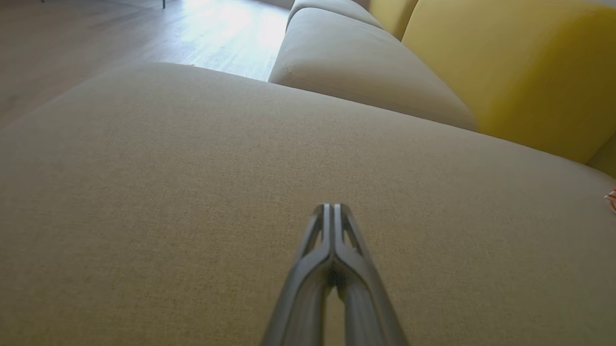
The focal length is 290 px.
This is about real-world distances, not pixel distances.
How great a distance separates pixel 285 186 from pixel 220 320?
5.01 inches

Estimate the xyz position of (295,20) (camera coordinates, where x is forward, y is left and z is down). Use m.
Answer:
(1.212, 0.048, -0.626)

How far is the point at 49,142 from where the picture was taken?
26.7 cm

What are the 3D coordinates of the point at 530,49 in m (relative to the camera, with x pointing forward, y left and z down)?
(0.675, -0.554, -0.310)

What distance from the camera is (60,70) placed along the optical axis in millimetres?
1131

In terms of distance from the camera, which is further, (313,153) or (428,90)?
(428,90)

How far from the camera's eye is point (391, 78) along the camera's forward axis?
0.744m

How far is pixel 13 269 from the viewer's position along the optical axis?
17.4cm

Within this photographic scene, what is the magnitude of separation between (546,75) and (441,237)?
65.1 cm

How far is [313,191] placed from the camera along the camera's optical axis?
10.77 inches

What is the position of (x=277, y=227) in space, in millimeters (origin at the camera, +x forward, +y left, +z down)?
(234, 24, 44)

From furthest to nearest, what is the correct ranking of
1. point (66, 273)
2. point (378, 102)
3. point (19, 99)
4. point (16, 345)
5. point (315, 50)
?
1. point (19, 99)
2. point (315, 50)
3. point (378, 102)
4. point (66, 273)
5. point (16, 345)

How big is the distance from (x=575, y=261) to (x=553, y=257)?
31mm

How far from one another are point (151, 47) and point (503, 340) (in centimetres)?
178.5

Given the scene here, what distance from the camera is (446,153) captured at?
39.7 centimetres

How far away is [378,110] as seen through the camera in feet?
1.608

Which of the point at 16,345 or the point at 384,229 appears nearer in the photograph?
the point at 16,345

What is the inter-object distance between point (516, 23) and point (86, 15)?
2045 millimetres

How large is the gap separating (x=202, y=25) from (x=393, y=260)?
2241 mm

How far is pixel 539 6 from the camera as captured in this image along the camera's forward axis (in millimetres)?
699

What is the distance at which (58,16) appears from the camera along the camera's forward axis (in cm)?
153.8

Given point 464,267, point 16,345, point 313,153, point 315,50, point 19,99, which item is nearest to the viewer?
point 16,345

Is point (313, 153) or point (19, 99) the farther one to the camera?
point (19, 99)
